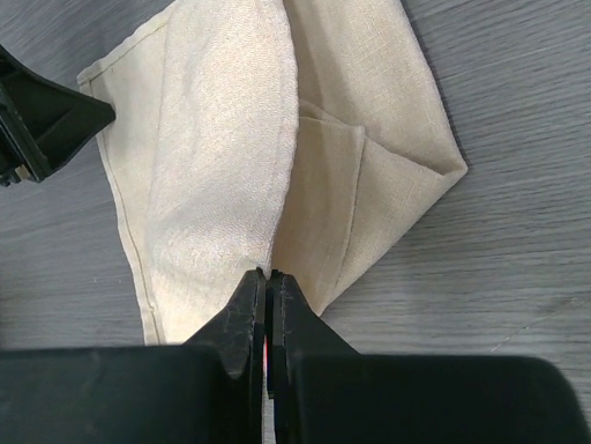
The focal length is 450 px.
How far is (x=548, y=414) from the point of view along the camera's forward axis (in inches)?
1.25

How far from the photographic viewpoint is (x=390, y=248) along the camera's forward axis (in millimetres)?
230

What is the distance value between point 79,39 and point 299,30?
0.222 m

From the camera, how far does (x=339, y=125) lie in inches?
8.79

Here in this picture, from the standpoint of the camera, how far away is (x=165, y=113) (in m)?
0.276

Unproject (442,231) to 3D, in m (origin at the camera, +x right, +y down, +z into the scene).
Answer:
(0.069, 0.005, 0.216)

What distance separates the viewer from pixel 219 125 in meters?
0.230

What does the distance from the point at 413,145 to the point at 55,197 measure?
12.81 inches

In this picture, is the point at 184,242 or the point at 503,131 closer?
the point at 503,131

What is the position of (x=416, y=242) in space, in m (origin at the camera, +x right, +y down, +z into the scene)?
(0.059, 0.010, 0.223)

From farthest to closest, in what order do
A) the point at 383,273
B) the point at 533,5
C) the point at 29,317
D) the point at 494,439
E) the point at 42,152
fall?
the point at 29,317, the point at 42,152, the point at 383,273, the point at 533,5, the point at 494,439

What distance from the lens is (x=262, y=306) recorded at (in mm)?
111

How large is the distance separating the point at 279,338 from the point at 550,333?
0.508 feet

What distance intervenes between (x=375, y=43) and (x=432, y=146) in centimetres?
5.7

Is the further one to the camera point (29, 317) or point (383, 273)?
point (29, 317)

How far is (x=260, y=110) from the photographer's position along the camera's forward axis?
212 mm

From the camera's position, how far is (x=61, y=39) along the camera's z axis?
373 mm

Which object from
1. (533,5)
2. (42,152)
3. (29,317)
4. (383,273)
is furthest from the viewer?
(29,317)

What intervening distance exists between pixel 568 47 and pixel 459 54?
0.042m

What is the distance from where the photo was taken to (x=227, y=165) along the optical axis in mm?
218

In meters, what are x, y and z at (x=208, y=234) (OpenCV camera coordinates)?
(-0.041, 0.006, 0.209)

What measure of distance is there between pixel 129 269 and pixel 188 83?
0.161 metres

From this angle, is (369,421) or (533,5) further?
(533,5)
